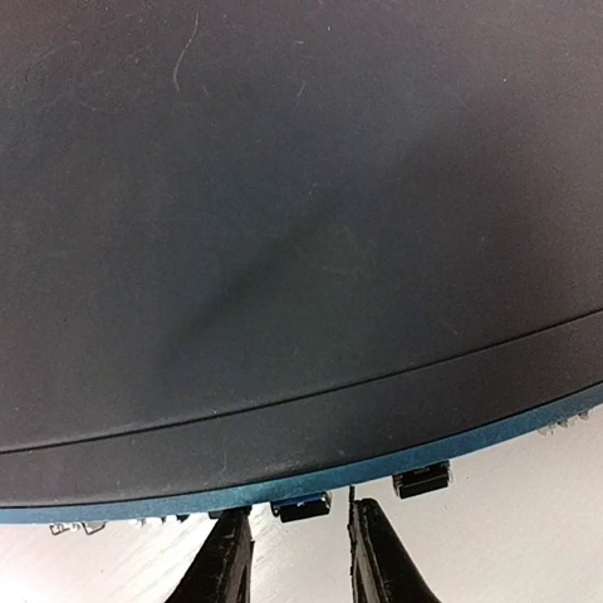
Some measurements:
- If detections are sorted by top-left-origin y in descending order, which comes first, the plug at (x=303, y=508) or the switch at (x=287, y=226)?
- The plug
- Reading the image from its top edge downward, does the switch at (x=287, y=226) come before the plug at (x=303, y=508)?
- Yes
